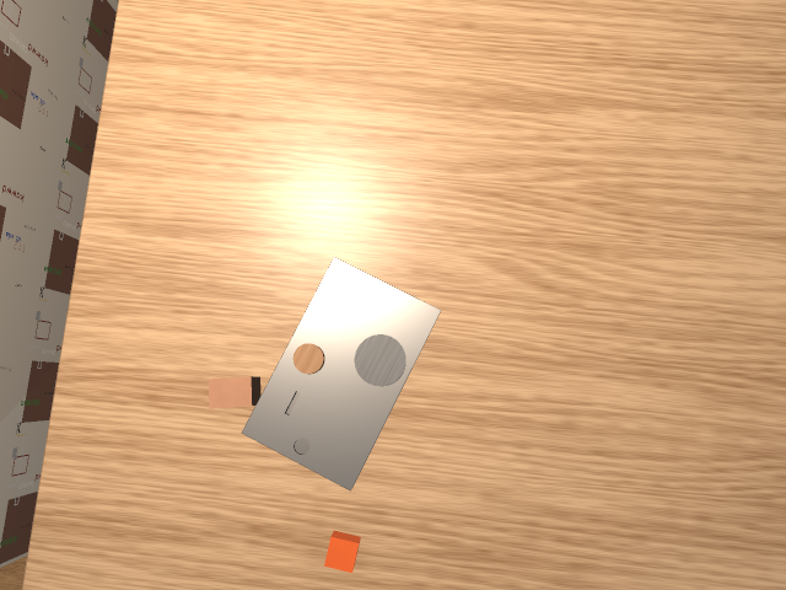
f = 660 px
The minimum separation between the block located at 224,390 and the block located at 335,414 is 0.4 in.
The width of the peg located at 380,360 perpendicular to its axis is 1.6 in.
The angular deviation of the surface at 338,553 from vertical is 90°.
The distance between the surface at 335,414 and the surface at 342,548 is 5.0 in.
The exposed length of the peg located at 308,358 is 0.4 in.
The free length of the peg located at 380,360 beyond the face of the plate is 1.3 in.
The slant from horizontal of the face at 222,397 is 0°.
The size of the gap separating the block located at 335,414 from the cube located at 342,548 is 2.0 in.
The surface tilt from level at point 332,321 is 0°.
